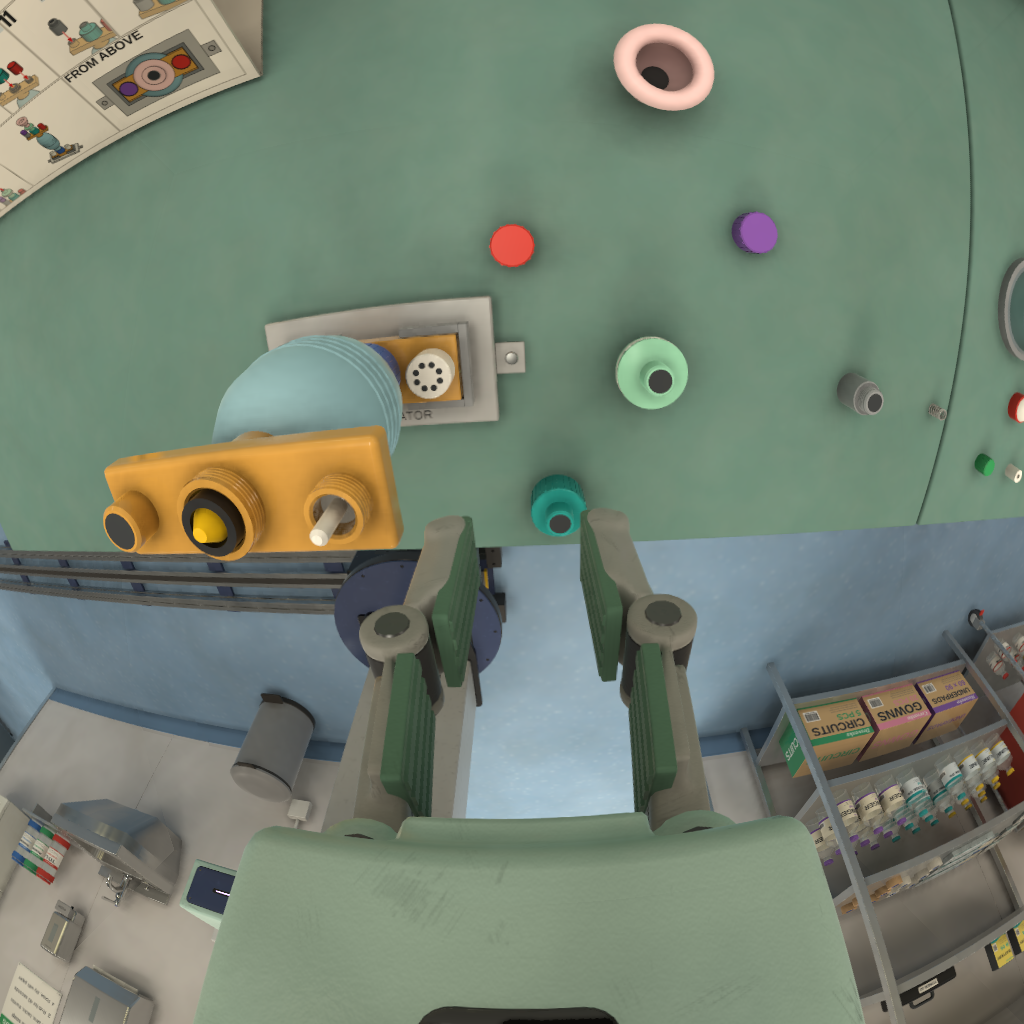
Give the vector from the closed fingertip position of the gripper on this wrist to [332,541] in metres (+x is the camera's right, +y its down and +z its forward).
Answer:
(-0.065, -0.008, 0.025)

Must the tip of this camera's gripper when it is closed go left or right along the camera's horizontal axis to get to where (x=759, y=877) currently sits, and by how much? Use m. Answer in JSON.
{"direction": "right", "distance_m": 0.022}

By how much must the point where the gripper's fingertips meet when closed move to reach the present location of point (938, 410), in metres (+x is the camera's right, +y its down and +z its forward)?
(0.410, -0.116, 0.219)

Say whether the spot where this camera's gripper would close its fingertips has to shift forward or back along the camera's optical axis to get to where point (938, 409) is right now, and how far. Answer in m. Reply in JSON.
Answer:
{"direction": "forward", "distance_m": 0.212}

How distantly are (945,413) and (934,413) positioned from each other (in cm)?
1.2

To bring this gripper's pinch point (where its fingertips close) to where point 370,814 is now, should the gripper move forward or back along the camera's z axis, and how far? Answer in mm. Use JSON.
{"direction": "back", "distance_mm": 64}

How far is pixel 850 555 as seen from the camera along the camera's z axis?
1372 millimetres

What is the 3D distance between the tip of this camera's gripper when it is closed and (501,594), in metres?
1.326

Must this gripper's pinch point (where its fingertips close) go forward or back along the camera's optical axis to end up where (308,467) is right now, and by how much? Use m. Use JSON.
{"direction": "forward", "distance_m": 0.025}

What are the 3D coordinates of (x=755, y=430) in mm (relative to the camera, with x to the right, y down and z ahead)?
(205, -69, 384)

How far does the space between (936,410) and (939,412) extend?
0.057 feet

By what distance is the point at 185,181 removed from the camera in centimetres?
28.3

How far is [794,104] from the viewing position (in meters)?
0.248

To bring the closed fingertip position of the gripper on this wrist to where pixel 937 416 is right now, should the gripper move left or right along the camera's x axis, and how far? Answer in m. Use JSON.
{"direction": "right", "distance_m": 0.402}

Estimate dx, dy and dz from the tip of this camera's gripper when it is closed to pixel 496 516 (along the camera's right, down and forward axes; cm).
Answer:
(-1.8, -1.4, 29.5)

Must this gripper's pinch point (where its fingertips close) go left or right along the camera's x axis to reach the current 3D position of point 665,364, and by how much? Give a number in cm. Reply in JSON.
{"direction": "right", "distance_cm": 10.2}

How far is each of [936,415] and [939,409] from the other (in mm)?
13

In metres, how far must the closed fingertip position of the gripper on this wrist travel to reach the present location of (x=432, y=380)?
0.221

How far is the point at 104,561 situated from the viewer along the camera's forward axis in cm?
147.0

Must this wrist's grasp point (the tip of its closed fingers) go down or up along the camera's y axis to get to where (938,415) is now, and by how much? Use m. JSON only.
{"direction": "up", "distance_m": 0.109}
